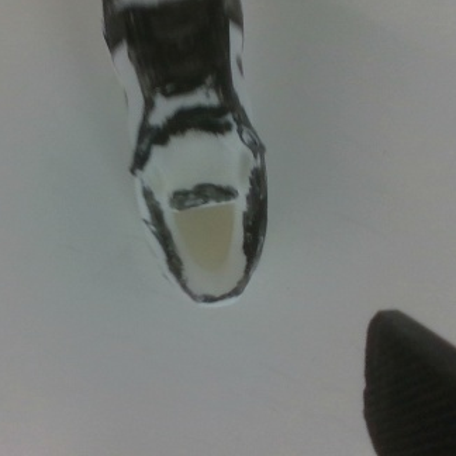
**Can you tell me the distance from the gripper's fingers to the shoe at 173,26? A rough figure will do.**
About 14 centimeters.

